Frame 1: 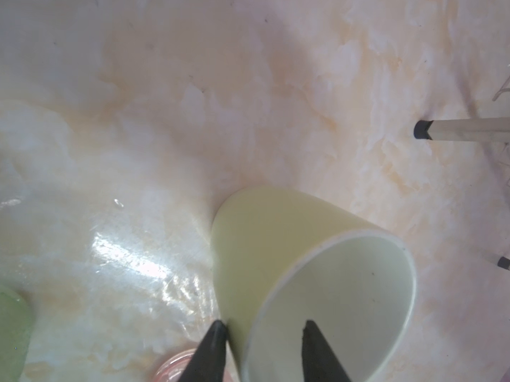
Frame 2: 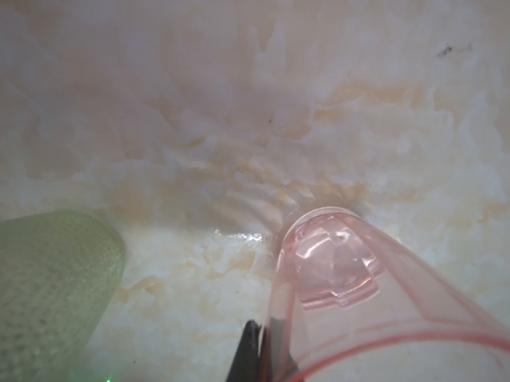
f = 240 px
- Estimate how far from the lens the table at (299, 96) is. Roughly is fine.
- Roughly 12 cm.
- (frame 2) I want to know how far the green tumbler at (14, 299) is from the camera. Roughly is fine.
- Roughly 8 cm.
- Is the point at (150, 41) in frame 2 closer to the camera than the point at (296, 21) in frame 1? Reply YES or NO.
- YES.
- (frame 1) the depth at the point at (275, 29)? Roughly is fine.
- Roughly 15 cm.
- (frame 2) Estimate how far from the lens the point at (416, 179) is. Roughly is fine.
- Roughly 13 cm.
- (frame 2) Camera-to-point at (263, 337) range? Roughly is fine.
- Roughly 8 cm.
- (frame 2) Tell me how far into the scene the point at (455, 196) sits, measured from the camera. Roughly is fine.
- Roughly 14 cm.
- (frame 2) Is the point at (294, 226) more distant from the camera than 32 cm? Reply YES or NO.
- NO.
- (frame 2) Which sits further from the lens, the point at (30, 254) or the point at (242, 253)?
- The point at (242, 253).
